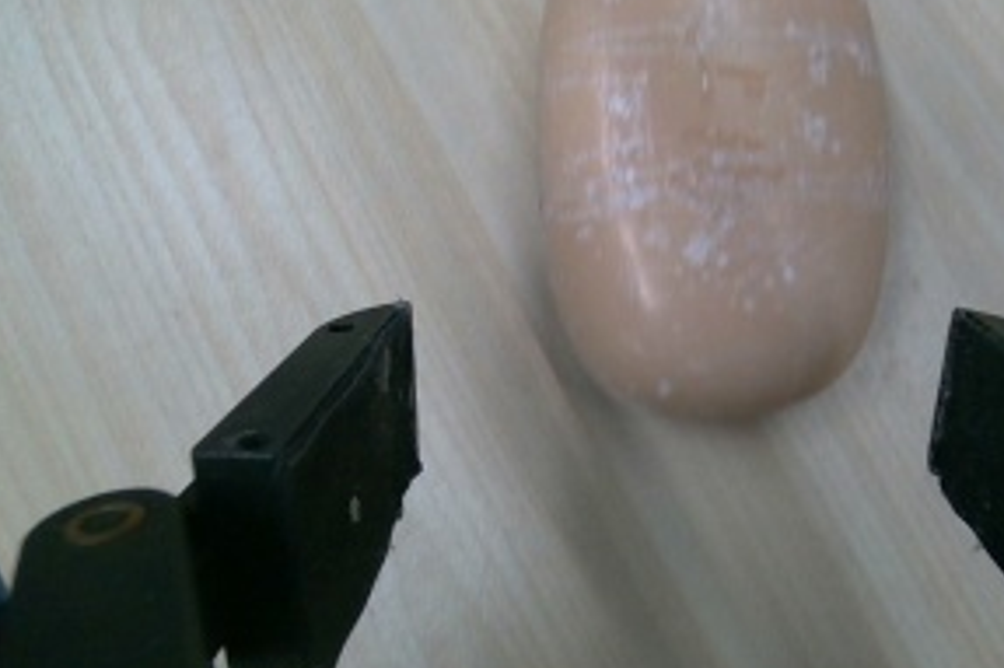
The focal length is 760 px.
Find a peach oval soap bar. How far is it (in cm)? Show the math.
Location: (711, 110)
Opposite edges: (543, 150), (883, 150)
Size in the image = 883 - 543 = 340 px
Real size ≈ 5.6 cm
Distance = focal length × real size / size in the image = 760 × 5.6 / 340 = 12.5 cm
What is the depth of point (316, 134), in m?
0.143
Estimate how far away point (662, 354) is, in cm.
11.9
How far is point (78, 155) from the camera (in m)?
0.142
